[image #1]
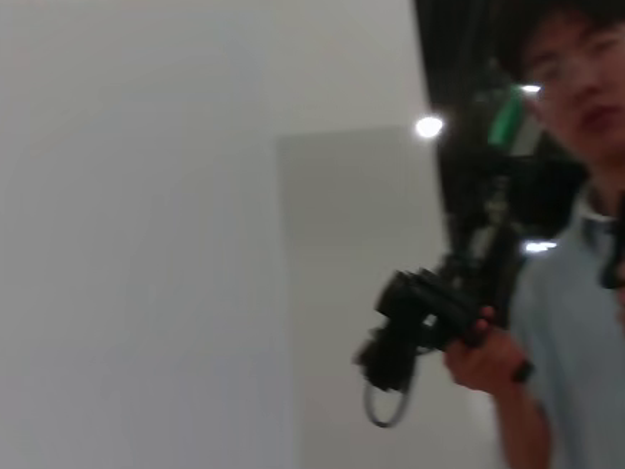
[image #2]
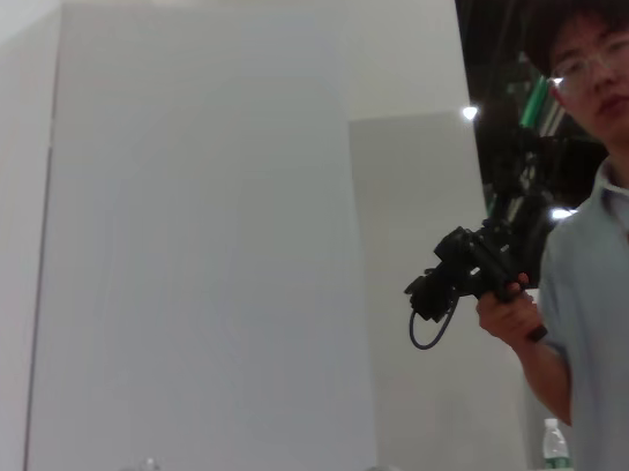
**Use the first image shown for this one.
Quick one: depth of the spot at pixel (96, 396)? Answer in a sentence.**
The depth of the spot at pixel (96, 396) is 78.8 centimeters.

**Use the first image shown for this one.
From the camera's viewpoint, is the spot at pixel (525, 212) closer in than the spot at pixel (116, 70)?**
no

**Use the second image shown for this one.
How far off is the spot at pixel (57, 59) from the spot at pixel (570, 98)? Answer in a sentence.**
The distance of the spot at pixel (570, 98) from the spot at pixel (57, 59) is about 68.9 centimeters.

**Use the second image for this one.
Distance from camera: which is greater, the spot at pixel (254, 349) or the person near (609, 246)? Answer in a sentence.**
Between the spot at pixel (254, 349) and the person near (609, 246), the more distant from the lens is the person near (609, 246).

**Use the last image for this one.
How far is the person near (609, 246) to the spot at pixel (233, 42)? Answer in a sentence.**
distance from the person near (609, 246) to the spot at pixel (233, 42) is roughly 60.4 centimeters

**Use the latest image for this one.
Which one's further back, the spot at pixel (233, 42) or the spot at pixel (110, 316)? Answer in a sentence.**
Out of the spot at pixel (233, 42) and the spot at pixel (110, 316), the one further from the camera is the spot at pixel (233, 42).

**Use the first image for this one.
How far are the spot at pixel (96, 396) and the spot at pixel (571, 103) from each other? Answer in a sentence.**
The straight-line distance between the spot at pixel (96, 396) and the spot at pixel (571, 103) is 63.8 centimeters.

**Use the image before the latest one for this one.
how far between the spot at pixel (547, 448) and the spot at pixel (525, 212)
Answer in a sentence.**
Going straight from the spot at pixel (547, 448) to the spot at pixel (525, 212) covers 36.6 centimeters.

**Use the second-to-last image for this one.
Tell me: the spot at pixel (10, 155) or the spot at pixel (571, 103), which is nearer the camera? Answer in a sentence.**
Between the spot at pixel (10, 155) and the spot at pixel (571, 103), the lens is nearest to the spot at pixel (10, 155).

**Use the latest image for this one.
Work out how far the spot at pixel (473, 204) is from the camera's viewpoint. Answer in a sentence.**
From the look of it, the spot at pixel (473, 204) is 189.5 centimeters from the camera.

